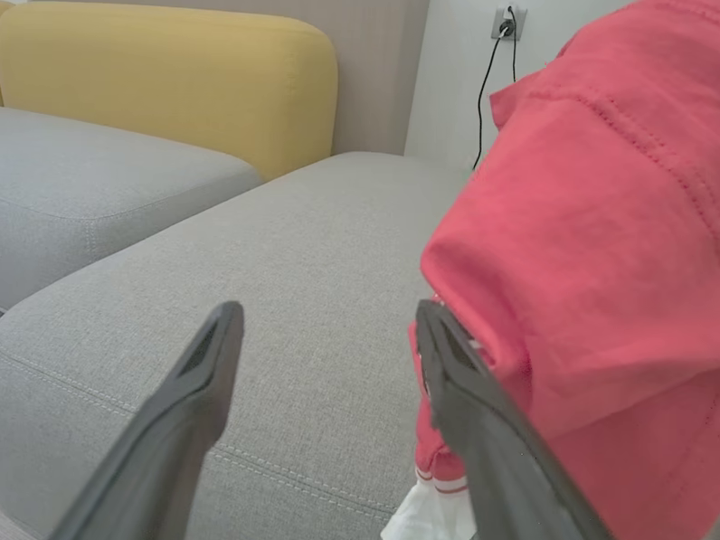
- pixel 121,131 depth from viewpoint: 1139 mm
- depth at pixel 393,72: 1196 mm
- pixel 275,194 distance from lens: 818 mm
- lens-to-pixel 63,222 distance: 692 mm
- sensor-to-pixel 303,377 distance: 397 mm
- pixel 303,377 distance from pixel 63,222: 551 mm
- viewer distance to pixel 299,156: 1179 mm
